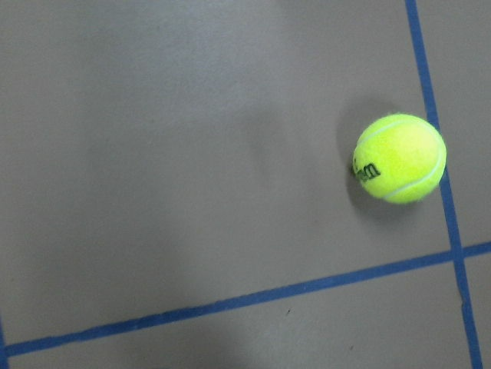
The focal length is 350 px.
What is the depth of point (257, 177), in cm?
31.1
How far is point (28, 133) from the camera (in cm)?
30.0
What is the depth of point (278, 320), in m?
0.311
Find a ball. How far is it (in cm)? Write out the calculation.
Pixel: (400, 155)
Opposite edges: (385, 200), (414, 116)
Apparent span = sqrt((414 - 385)^2 + (200 - 116)^2) = 89 px
True span: about 6.7 cm
Distance = focal length * true span / apparent span = 350 * 6.7 / 89 = 26.3 cm
